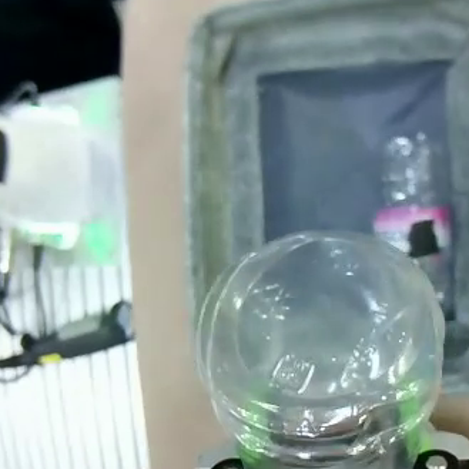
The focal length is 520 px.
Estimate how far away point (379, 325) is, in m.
0.104
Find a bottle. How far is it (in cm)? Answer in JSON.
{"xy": [411, 221], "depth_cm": 35.2}
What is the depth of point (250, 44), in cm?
41.2
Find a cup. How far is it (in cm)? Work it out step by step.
Location: (322, 351)
Edges: (235, 439), (442, 350)
Size in the image = √((442 − 235)² + (439 − 350)²) = 225 px
Real size ≈ 4.6 cm
Depth = focal length × real size ÷ size in the image = 520 × 4.6 ÷ 225 = 10.6 cm
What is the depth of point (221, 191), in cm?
42.7
